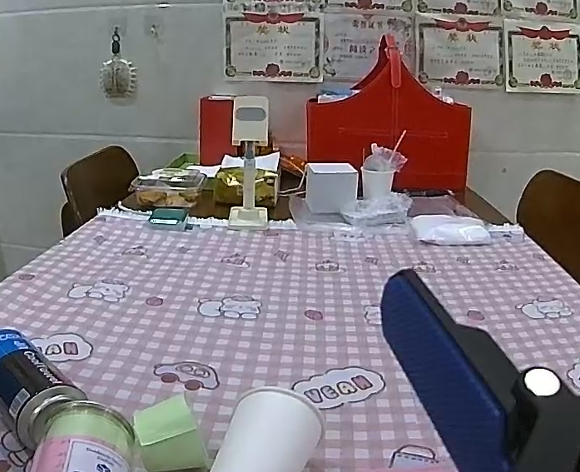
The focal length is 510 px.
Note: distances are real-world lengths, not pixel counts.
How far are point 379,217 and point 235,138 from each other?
0.993ft

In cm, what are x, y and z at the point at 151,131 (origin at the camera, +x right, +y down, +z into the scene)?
(-39.9, -30.0, 143.3)

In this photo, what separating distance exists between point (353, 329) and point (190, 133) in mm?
984

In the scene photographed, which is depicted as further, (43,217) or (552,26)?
(43,217)

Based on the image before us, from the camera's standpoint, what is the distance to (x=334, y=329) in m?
0.609

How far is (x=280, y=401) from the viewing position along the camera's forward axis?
0.364 metres

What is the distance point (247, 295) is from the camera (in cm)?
67.9

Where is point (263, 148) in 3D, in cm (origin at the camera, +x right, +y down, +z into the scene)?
(-6.8, -22.3, 130.8)

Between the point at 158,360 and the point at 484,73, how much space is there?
4.002 feet

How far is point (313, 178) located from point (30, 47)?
1.007m

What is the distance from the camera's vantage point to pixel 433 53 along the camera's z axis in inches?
52.48

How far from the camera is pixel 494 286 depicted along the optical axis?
2.337 feet

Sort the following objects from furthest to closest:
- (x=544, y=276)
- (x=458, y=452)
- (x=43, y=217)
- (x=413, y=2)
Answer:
(x=43, y=217)
(x=413, y=2)
(x=544, y=276)
(x=458, y=452)

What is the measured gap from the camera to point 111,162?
1192 mm

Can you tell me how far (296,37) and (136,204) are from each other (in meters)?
0.655

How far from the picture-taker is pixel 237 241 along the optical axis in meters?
0.870

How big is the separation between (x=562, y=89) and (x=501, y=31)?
0.873 ft

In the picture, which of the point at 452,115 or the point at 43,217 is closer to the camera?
the point at 452,115

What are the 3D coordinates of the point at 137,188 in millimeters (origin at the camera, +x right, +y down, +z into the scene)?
(-312, -95, 1025)

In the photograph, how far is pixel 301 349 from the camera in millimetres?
562

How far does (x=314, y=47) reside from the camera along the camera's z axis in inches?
52.78

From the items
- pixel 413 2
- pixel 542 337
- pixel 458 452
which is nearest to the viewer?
pixel 458 452
